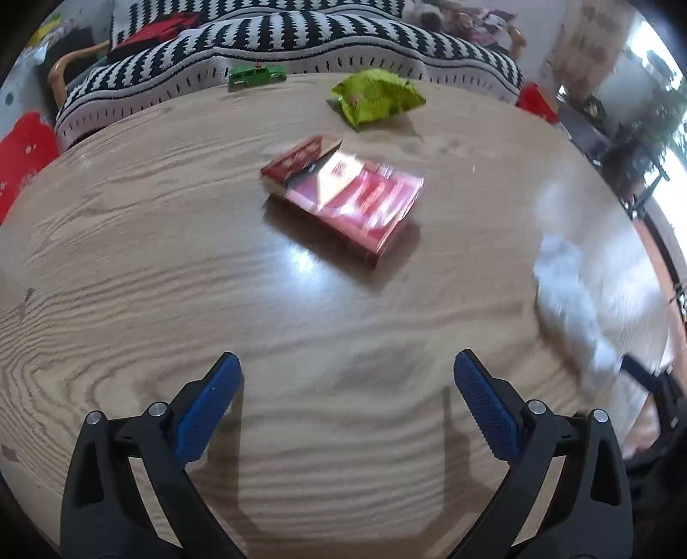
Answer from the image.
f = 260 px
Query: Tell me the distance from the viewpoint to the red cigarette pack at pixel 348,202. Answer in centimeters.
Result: 14.1
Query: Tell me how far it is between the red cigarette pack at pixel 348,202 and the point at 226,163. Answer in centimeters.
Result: 11.8
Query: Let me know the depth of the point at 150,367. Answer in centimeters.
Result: 11.0
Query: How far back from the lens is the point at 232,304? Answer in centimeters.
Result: 13.3
